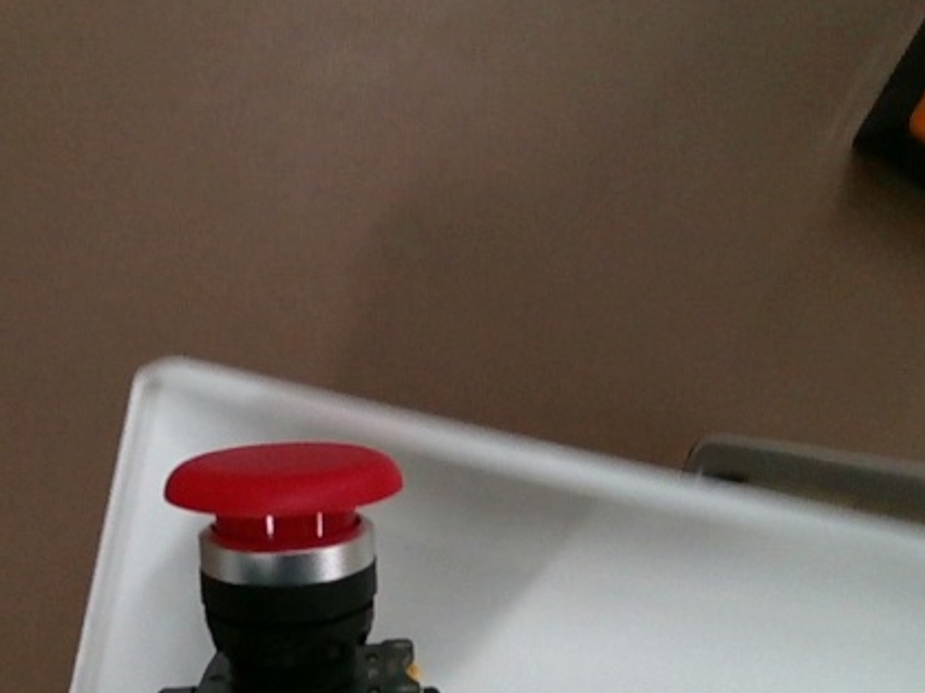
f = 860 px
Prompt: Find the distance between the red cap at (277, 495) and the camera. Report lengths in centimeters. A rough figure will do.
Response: about 13 centimeters

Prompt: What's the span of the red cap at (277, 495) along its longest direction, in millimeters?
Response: about 36 millimeters

